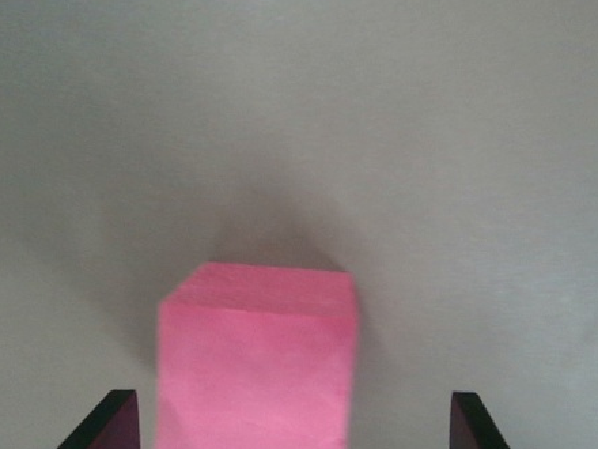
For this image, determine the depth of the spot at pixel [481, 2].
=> 194 mm
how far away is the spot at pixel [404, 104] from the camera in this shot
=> 201 mm
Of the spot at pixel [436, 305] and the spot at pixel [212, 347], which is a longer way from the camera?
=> the spot at pixel [436, 305]
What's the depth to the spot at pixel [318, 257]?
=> 211 mm
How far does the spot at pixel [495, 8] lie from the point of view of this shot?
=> 194 mm
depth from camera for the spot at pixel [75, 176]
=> 212 mm
